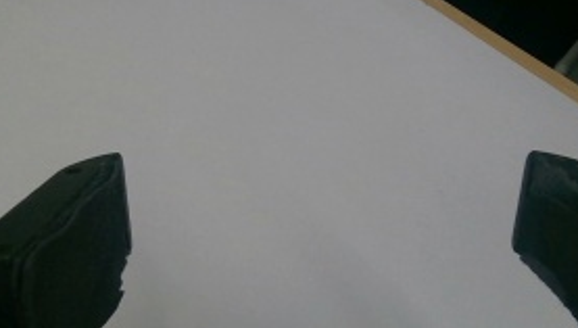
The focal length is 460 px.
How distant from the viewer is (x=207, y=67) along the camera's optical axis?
25.9cm

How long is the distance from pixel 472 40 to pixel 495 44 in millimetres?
72

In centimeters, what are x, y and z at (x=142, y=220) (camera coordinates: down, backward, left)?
(2.2, -17.7, 5.7)

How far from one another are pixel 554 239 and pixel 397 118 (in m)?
0.20

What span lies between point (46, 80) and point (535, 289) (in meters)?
0.25

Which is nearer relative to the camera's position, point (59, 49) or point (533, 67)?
point (59, 49)

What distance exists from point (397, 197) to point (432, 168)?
0.04m

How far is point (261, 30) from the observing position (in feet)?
1.01

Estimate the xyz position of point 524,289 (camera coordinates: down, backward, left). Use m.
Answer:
(0.057, -0.212, -0.108)

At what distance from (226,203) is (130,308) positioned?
0.193 feet

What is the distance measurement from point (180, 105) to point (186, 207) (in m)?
0.07

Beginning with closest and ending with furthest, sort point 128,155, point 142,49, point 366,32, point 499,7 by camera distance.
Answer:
point 128,155, point 142,49, point 366,32, point 499,7

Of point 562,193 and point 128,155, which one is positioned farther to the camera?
point 128,155

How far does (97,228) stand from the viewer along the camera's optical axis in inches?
2.99

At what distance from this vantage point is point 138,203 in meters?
0.18

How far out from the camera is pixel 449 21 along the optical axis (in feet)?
1.38

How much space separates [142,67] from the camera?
24.1cm

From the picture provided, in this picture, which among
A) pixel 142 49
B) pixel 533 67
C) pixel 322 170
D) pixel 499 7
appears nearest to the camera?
pixel 322 170

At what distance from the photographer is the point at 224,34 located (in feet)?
0.95

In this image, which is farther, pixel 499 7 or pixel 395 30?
pixel 499 7

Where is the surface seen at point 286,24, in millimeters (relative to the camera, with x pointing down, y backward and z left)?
(-102, -325, 2)

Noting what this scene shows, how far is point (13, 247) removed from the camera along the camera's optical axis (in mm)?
59

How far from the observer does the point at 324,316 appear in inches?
6.78
